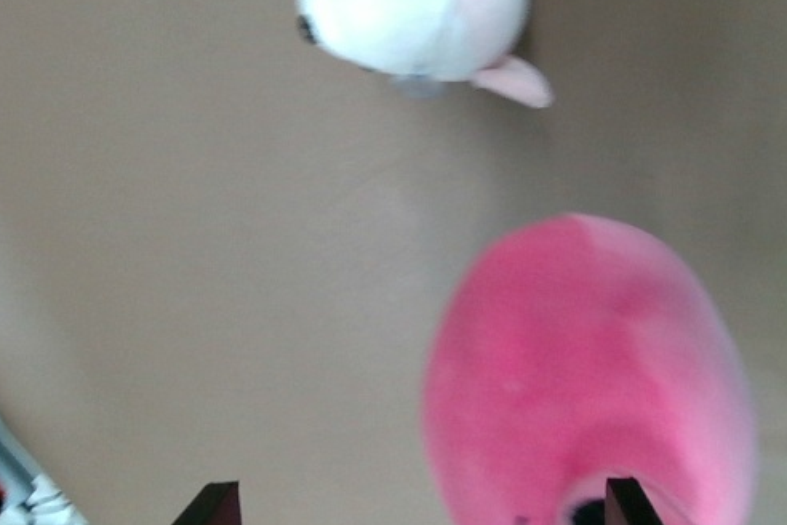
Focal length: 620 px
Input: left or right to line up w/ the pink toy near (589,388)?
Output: right
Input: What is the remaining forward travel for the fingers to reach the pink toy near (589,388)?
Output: 47 mm
